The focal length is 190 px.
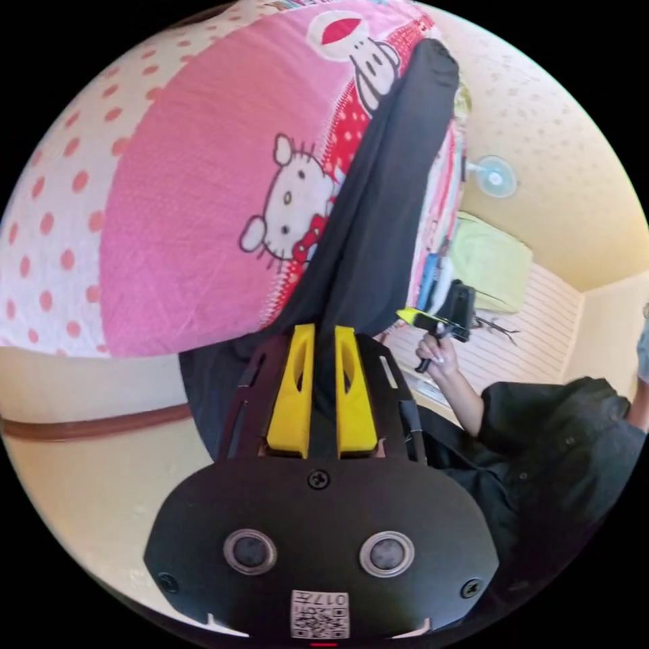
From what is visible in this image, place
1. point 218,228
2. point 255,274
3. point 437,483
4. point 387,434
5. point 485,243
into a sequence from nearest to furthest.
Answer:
point 437,483 < point 387,434 < point 218,228 < point 255,274 < point 485,243

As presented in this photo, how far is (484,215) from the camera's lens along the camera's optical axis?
1.455 meters

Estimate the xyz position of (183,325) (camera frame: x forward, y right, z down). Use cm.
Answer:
(10.7, -9.7, -0.5)

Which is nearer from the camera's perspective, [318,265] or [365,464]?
[365,464]

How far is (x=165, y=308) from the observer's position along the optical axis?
0.089 meters

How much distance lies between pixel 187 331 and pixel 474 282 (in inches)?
93.79

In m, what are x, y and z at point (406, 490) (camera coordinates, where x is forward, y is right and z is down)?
(0.042, 0.023, 0.046)

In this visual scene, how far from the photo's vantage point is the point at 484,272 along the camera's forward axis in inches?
63.73

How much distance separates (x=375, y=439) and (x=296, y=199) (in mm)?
153

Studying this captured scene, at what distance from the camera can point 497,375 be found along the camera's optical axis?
6.150 ft

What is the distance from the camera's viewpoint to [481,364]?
1987 millimetres

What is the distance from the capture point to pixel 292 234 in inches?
5.21

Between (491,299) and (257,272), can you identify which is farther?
(491,299)

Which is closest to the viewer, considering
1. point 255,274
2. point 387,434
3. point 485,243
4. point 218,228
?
point 387,434

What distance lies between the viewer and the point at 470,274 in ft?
5.574

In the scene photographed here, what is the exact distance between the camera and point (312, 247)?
15.6cm

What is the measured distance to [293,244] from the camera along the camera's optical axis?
0.139 meters

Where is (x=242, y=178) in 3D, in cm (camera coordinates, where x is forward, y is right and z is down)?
(8.3, -5.0, -8.9)

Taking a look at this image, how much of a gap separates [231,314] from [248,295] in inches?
0.78

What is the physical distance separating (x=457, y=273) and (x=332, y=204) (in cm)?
221.0

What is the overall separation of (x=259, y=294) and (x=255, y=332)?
0.148 feet

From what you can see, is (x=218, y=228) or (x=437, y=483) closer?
(x=437, y=483)

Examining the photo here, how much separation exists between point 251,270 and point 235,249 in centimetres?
2.0
